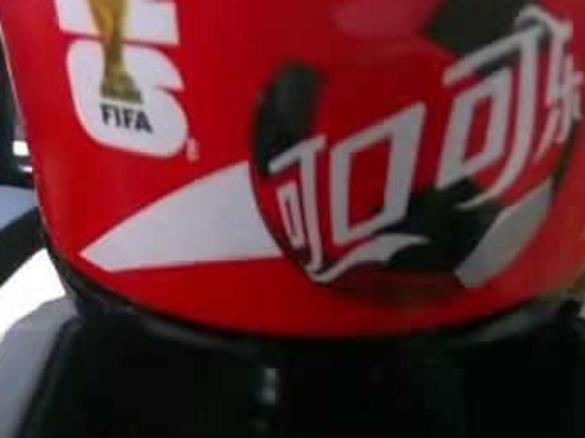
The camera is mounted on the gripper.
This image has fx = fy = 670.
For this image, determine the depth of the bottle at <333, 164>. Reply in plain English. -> The camera is 57 millimeters from the bottle at <333, 164>.
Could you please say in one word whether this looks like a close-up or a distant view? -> Close-up
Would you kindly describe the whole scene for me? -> A curved red container with a cola label written in white Chinese characters fills most of the view. The label also shows a football design and a FIFA trophy logo. Dark, out-of-focus parts, probably the gripper's, run along the bottom edge.
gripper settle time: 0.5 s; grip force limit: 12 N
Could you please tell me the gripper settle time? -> The gripper settle time is 0.5 s.
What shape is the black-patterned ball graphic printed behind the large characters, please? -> The ball graphic is round.
